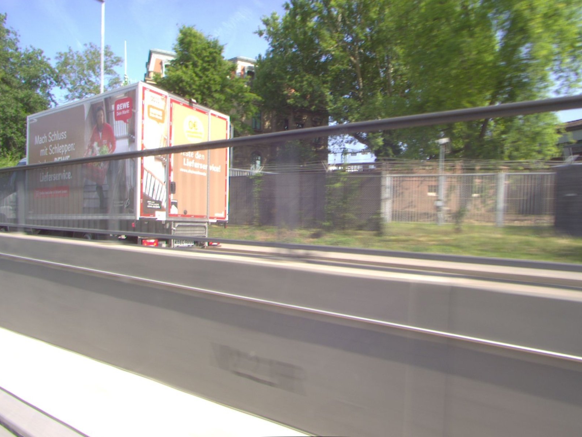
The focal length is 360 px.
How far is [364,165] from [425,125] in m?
0.45

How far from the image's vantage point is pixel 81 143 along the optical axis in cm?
705

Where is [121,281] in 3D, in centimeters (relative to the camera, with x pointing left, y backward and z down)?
(176, -378, 63)

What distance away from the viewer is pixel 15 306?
5238 millimetres

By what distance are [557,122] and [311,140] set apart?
1559mm

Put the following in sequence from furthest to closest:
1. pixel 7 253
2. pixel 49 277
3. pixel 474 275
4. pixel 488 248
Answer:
pixel 488 248
pixel 474 275
pixel 7 253
pixel 49 277

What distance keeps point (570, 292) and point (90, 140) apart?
864cm

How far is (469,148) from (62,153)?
66.8 feet

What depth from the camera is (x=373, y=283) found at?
548 cm

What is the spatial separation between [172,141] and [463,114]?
510 centimetres

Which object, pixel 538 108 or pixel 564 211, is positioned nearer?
pixel 538 108

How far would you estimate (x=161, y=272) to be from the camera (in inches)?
133

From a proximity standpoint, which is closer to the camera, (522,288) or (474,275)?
(522,288)

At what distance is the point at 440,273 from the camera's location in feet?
23.0

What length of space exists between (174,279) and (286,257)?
116 centimetres

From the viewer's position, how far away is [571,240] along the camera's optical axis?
903cm

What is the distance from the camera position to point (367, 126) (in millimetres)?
2425

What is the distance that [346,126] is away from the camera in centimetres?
251

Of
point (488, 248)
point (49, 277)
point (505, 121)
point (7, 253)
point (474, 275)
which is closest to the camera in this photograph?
point (505, 121)

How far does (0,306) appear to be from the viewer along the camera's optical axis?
5562 mm

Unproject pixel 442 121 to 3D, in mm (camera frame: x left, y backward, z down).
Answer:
(-945, -2189, -576)

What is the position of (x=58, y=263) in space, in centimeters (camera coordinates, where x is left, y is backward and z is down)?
(285, -451, 53)

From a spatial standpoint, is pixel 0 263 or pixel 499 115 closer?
pixel 499 115
